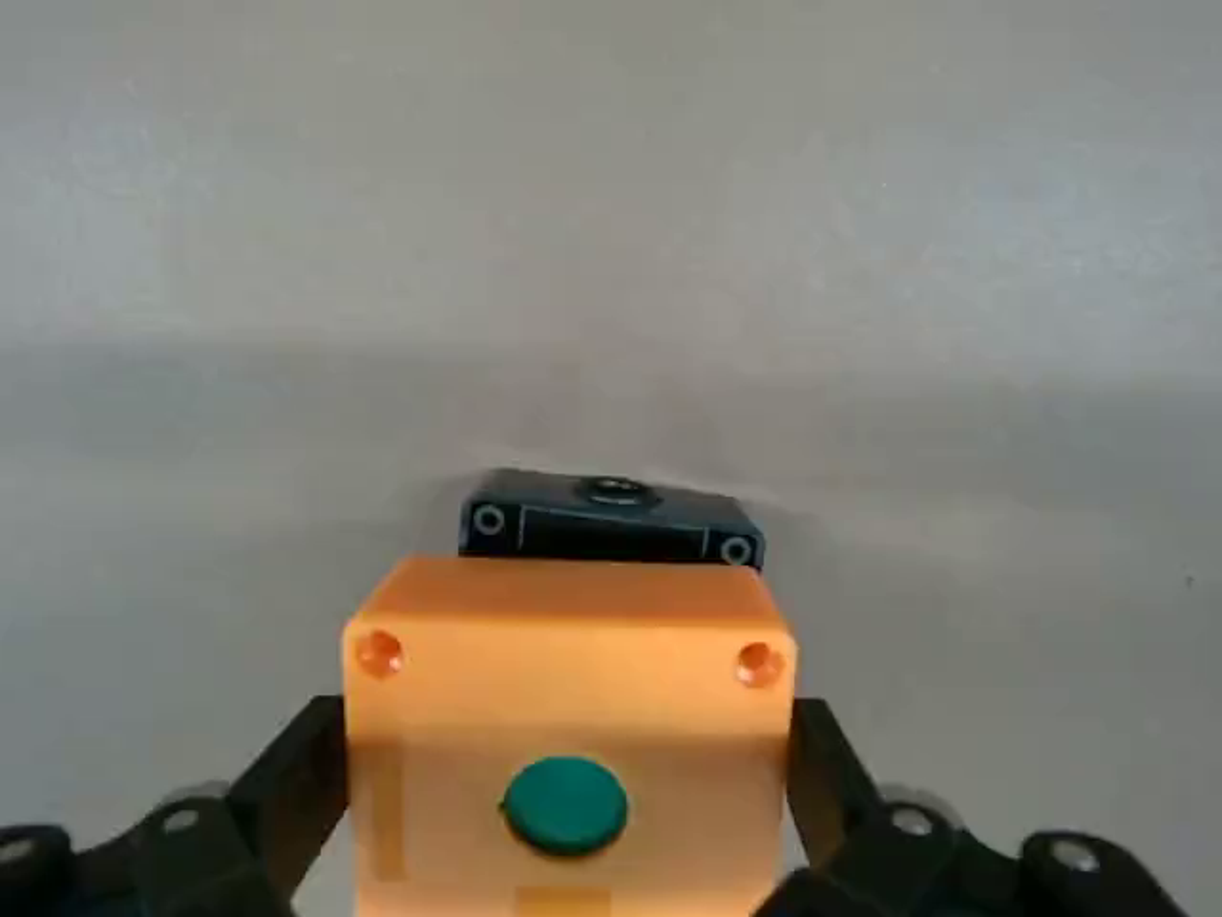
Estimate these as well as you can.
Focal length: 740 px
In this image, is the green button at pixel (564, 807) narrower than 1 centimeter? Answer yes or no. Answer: No.
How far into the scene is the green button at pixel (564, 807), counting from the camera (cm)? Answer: Approximately 12.9 centimeters.
